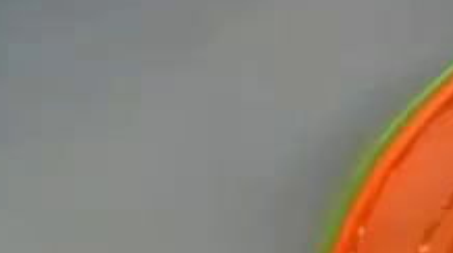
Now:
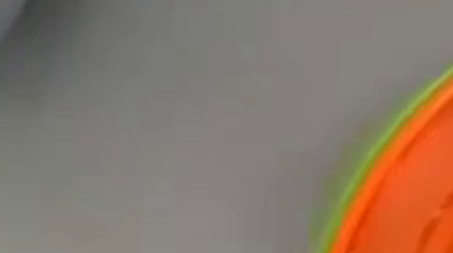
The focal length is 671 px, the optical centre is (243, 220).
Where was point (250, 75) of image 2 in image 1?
[59, 108]
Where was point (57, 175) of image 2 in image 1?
out of view
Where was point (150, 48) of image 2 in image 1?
out of view
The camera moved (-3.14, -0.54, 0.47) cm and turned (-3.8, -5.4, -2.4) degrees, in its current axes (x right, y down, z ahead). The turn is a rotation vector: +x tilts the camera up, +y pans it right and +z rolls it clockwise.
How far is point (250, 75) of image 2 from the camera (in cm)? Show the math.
In image 1: (59, 108)
Lens distortion: small
With the camera's turn undone = (59, 108) rotated by (3.8, 5.4, 2.4) degrees = (129, 58)
Disparity in x = 129 - 250 = -121 px
Pixels from centre = 129 - 243 = -114 px
Depth = (focal length · move right - pixels from centre · move ahead) / disparity = (671 · (-3.14) - (-114) · 0.47) / (-121) = (-2106.94 - (-53.58)) / (-121) = -2053.36 / (-121) = 17.0 cm
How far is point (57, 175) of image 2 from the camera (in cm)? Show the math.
In image 1: out of view, so can't triangulate
Estimated depth ≈ 17.7 cm
